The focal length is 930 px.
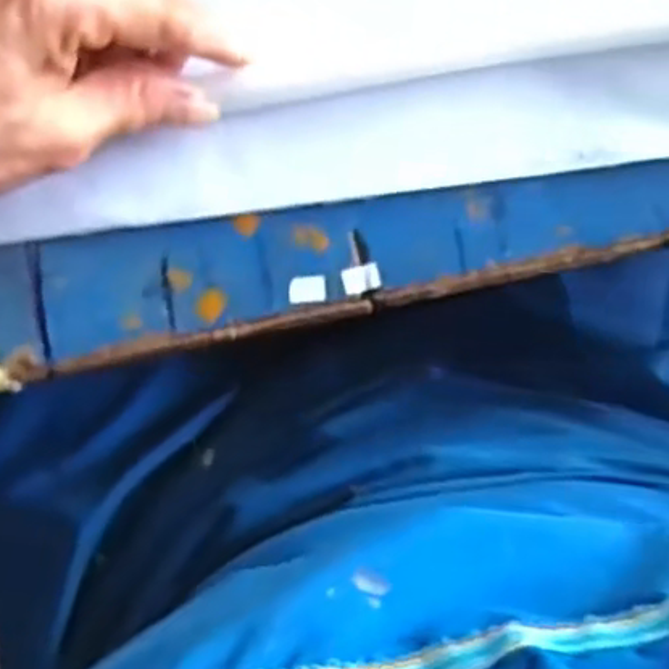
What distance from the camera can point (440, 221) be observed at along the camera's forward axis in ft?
1.013

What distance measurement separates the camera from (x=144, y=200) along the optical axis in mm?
314

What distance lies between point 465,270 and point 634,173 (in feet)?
0.211

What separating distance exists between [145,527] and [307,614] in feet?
0.619

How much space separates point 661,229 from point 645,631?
0.148 m

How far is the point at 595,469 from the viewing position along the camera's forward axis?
31.9cm

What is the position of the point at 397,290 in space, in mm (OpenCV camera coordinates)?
(22, -15, 314)

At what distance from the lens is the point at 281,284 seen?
316 millimetres

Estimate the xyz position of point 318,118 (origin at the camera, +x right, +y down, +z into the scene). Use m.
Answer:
(-0.005, -0.073, 0.306)

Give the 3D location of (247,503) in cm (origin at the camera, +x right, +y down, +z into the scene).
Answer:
(-3.2, 6.3, 35.5)

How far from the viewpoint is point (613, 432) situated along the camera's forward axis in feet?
1.120

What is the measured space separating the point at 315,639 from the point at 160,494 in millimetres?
197

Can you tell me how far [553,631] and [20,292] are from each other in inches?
8.27

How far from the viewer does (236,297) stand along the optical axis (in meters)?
0.317

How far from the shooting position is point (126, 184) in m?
0.313

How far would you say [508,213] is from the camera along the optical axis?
1.004 ft

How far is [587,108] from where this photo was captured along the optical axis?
0.295 metres

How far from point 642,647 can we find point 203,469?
231 millimetres
